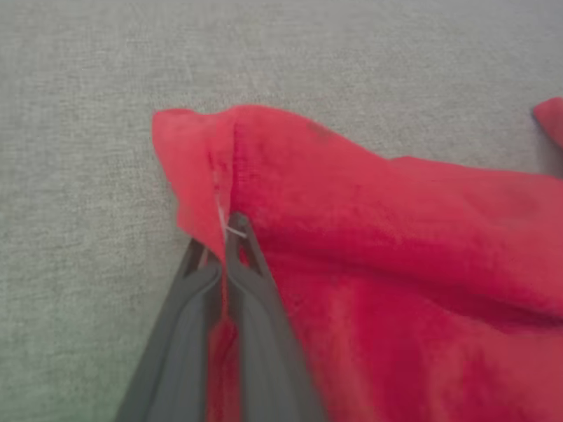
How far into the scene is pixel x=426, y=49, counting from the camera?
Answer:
0.199 metres
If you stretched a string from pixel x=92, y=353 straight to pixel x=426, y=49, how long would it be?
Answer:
0.217 metres
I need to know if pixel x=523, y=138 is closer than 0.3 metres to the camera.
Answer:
yes
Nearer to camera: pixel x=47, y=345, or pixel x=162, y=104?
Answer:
pixel x=47, y=345
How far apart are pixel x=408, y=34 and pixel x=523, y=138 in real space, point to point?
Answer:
0.084 metres
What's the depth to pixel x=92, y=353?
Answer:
0.097 metres
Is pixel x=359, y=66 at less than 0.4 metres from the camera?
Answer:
yes
